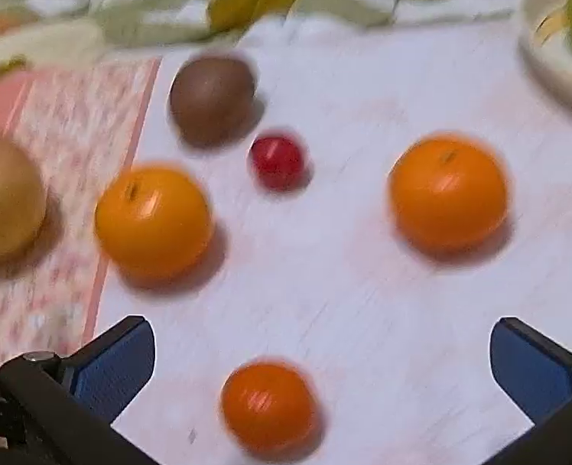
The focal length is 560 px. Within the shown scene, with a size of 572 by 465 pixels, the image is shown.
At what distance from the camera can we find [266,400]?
0.669 feet

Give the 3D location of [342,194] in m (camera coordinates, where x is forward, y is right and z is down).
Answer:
(0.304, 0.030, -0.020)

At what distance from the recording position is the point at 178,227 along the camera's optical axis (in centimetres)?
25.8

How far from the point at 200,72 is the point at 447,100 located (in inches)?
6.09

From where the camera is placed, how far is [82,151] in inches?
14.04

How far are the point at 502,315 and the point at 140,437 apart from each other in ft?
0.552

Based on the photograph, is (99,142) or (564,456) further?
(99,142)

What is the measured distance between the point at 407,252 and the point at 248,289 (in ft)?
0.258

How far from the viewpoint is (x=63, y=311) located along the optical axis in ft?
0.907

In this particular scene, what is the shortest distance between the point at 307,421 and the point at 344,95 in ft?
0.725

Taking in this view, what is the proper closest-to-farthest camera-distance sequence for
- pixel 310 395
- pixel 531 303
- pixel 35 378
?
pixel 35 378
pixel 310 395
pixel 531 303

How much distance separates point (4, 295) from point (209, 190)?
0.131 meters

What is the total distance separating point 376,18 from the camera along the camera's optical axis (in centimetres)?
72.5

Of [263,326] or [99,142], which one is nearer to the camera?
[263,326]

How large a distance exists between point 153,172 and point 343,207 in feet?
0.328

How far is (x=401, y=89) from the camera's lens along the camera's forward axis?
35.5 centimetres

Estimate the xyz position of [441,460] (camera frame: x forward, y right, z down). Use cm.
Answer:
(20.6, 6.0, 9.0)

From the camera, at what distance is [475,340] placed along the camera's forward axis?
238 mm

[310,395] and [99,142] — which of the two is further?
[99,142]

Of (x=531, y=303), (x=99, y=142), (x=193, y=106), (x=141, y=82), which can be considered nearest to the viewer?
(x=531, y=303)

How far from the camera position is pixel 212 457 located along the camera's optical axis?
0.220 m

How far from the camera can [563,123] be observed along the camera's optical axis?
316 mm

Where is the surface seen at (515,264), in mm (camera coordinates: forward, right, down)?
(260, 110, 16)
